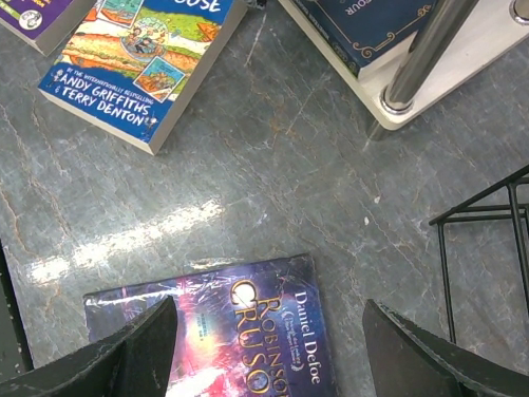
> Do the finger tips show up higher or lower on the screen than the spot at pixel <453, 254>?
Lower
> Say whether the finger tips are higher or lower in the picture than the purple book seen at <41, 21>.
Lower
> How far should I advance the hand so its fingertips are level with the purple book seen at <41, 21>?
Roughly 14.6 inches
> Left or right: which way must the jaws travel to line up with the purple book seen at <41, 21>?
Left
